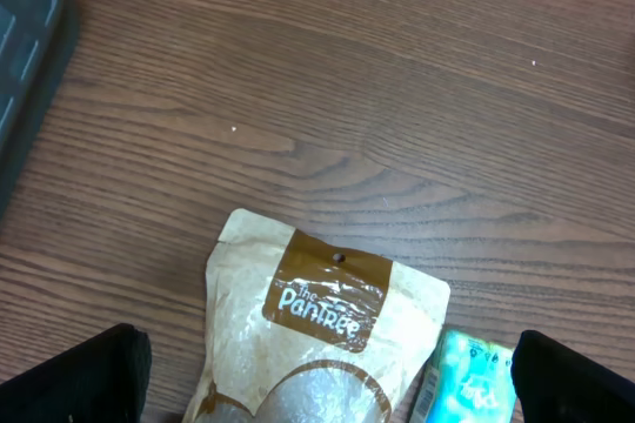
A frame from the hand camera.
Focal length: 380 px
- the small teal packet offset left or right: Right by 0.084 meters
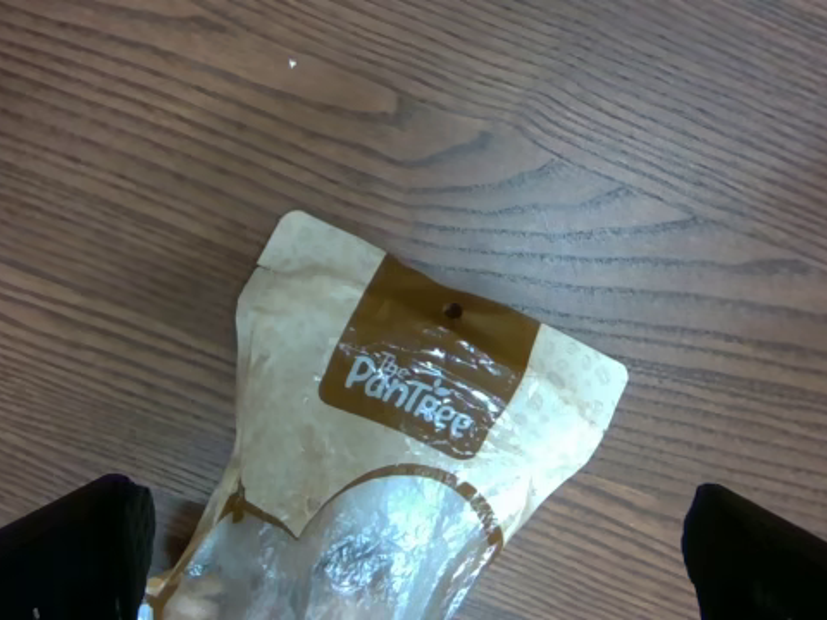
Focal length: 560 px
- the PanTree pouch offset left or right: Right by 0.004 meters
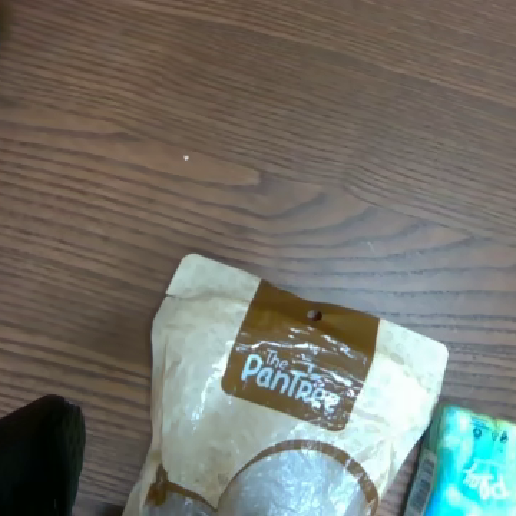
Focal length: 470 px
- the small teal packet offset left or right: Right by 0.086 meters
